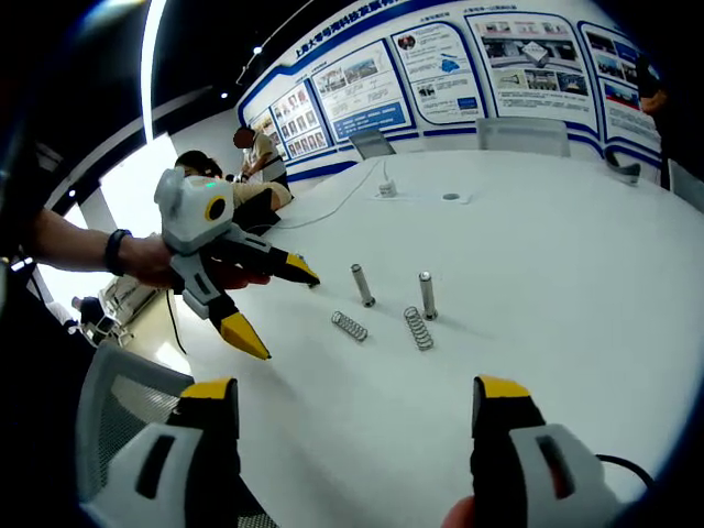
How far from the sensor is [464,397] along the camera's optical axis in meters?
0.157

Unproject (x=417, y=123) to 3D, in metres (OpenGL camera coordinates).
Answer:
(0.600, 1.471, -1.886)

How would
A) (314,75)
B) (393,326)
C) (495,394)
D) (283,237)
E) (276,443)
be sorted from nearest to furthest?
(495,394) < (276,443) < (393,326) < (283,237) < (314,75)

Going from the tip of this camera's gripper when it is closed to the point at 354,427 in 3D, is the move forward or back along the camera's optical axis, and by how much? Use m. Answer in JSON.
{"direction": "forward", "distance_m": 0.041}

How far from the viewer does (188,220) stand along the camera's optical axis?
16.0cm

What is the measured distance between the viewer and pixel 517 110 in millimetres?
1175

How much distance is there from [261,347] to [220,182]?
15.7cm

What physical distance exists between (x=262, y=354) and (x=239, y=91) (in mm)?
5059

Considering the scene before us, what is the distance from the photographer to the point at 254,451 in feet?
0.525

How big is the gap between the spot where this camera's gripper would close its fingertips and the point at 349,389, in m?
0.090

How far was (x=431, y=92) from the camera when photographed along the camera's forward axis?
1.558m

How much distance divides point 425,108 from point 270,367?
2347 mm

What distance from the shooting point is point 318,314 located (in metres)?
0.302

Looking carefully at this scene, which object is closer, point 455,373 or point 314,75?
point 455,373

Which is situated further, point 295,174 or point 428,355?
point 295,174

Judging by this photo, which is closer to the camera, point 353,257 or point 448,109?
point 353,257

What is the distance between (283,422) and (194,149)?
16.454 ft

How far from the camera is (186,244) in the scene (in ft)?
0.556

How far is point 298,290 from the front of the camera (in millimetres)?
361

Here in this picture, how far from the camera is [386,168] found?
86.2 cm

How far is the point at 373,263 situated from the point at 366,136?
1.978 m

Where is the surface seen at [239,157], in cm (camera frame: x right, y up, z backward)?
(-242.1, 237.5, -391.2)

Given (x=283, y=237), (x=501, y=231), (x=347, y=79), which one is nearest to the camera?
(x=501, y=231)

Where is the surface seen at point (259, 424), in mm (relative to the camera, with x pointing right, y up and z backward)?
(-101, -157, -187)

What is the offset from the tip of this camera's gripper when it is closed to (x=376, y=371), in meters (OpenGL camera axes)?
(0.015, -0.033, -0.083)

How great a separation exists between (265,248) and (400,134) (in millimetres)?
2393

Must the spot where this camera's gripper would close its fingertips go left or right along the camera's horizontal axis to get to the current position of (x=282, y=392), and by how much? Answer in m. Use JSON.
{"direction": "left", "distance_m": 0.084}
